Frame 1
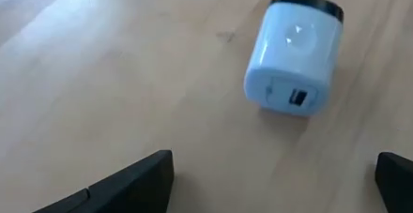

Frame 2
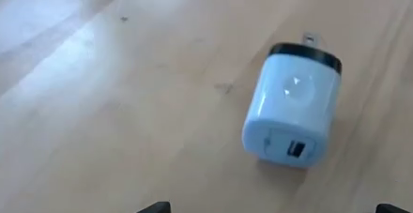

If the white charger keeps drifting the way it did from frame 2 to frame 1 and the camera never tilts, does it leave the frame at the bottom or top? top
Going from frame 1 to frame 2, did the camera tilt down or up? up
